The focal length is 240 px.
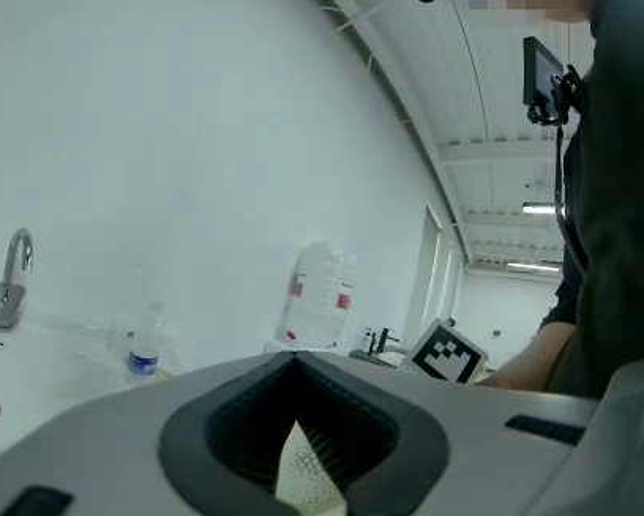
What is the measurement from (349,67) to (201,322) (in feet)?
5.495

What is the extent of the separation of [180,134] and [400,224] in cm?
177.5

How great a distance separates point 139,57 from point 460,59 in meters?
1.985

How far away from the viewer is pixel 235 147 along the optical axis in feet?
2.563

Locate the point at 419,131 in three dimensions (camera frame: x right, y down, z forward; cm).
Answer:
(91.6, -114.0, 196.4)

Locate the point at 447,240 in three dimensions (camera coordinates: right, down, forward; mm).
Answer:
(1900, -240, 3435)

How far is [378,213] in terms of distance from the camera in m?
1.660

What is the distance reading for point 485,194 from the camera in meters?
2.907

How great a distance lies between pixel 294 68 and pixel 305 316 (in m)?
1.155

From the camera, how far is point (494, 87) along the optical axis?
1424mm

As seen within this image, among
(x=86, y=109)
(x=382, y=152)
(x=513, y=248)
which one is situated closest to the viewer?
(x=86, y=109)

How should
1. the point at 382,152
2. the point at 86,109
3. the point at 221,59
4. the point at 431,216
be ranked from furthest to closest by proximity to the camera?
the point at 431,216 → the point at 382,152 → the point at 221,59 → the point at 86,109

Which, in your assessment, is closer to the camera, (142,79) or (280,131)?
(142,79)

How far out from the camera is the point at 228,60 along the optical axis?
27.01 inches

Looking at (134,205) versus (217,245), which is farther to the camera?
(217,245)

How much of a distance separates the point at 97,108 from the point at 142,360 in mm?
673

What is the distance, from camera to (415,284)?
263.3 cm

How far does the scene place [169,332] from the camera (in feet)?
2.216

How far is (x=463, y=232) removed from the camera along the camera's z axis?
12.024ft

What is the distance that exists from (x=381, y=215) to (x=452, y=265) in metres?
2.647

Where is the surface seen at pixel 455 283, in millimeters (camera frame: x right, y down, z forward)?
(2291, 454, 3892)

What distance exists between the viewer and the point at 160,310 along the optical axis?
42.5cm

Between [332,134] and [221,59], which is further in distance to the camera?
[332,134]
